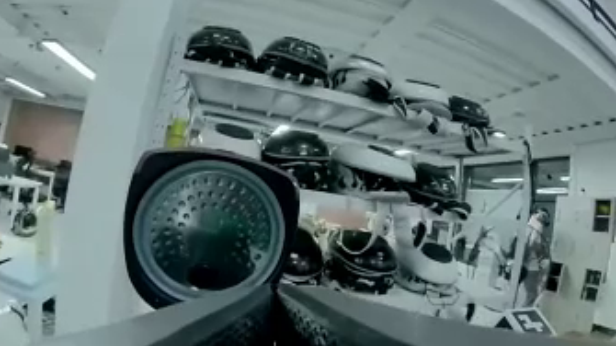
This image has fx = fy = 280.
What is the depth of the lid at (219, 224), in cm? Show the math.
Actual span ≈ 26.7 cm
Edge pixels: (123, 231), (296, 220)
Span in the image = √((296 − 123)² + (231 − 220)²) = 173 px
Distance from the camera = focal length × actual span ÷ span in the image = 280 × 26.7 ÷ 173 = 43.2 cm
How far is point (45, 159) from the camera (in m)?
5.72
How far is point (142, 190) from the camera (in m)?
0.39
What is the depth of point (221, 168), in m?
0.41
